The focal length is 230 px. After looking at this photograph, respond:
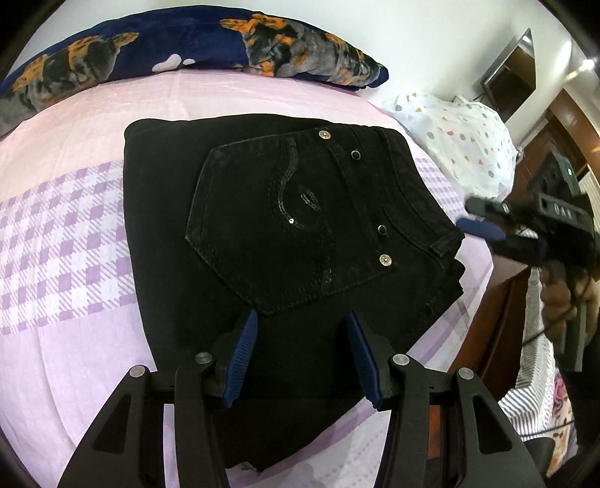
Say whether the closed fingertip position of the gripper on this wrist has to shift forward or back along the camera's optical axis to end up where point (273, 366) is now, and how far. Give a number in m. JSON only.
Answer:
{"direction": "back", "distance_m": 0.023}

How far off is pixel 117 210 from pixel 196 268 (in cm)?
9.8

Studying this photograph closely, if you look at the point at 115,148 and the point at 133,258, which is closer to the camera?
the point at 133,258

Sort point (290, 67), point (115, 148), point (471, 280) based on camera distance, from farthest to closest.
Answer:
1. point (290, 67)
2. point (471, 280)
3. point (115, 148)

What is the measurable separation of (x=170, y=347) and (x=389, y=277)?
0.14 meters

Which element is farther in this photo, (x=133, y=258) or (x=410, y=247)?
(x=410, y=247)

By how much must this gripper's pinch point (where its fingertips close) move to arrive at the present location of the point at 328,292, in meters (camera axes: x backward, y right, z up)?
(-0.003, 0.016, 0.012)

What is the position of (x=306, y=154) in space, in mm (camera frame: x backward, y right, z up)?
(-144, 3, 65)

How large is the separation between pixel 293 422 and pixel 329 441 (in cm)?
3.9

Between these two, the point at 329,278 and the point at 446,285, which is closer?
the point at 329,278

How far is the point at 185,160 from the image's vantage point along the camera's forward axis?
118mm

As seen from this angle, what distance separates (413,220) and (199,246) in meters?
0.16

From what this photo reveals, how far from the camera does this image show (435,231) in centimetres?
17.8

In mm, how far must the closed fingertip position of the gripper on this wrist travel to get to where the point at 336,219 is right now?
63

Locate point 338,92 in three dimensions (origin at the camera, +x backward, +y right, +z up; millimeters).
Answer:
(-441, 86, 372)

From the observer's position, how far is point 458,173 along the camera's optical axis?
61.9cm

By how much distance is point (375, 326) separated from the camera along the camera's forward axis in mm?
134

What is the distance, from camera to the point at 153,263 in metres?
0.10

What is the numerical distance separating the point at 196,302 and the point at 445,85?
1178 mm

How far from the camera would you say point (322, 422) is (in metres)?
0.10

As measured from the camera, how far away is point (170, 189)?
0.11 m

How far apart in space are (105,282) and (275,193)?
0.415 feet

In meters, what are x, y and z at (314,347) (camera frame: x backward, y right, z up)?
(-0.118, 0.007, -0.051)

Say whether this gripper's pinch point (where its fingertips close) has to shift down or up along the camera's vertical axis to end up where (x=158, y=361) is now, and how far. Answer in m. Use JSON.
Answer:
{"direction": "down", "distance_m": 0.021}

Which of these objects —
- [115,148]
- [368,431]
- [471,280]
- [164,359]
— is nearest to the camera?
[164,359]

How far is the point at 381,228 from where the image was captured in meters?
0.16

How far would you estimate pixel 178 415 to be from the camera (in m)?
0.04
